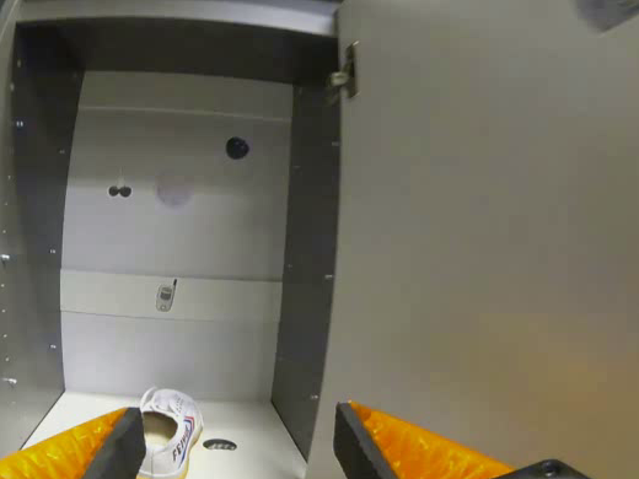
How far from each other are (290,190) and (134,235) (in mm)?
255

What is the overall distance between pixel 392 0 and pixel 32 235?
0.50 metres

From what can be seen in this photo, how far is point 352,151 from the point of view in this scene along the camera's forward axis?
37.2 centimetres

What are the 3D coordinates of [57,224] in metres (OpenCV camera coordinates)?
(-0.376, -0.027, 0.493)

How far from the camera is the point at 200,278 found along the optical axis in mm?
594

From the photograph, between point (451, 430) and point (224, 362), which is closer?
point (451, 430)

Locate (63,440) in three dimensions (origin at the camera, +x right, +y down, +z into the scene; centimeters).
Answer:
(-7.7, 7.5, 9.3)

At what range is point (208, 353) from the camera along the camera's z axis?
1.954 feet

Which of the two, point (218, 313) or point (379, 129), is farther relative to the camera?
point (218, 313)

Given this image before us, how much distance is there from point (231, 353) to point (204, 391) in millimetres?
89

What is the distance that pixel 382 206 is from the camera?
0.32 meters

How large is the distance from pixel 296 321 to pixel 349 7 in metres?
0.46

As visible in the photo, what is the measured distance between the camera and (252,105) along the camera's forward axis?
62.4 centimetres

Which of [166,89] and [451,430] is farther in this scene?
[166,89]

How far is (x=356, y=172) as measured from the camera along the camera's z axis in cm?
36.4

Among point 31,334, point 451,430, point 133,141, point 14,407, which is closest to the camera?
point 451,430

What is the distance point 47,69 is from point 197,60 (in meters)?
0.21

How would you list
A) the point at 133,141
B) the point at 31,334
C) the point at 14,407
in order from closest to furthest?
the point at 14,407 → the point at 31,334 → the point at 133,141

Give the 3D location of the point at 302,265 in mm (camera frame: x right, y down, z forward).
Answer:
(-22, 42, 556)

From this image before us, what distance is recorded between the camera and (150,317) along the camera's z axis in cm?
56.5

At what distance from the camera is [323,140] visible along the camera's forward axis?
0.51m

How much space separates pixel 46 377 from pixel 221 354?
27.7 centimetres

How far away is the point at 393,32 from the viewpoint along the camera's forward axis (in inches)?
11.73
